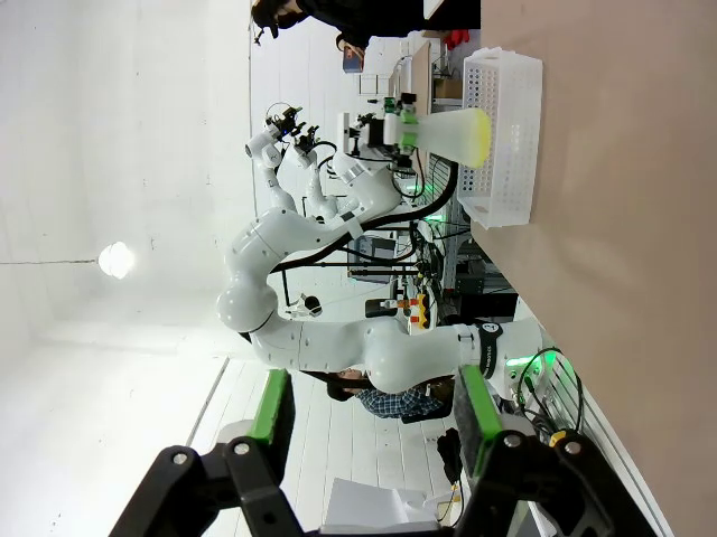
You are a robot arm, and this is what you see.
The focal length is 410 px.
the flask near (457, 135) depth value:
0.62 m
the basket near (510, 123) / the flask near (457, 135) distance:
0.10 m
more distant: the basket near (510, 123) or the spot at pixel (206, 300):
the spot at pixel (206, 300)
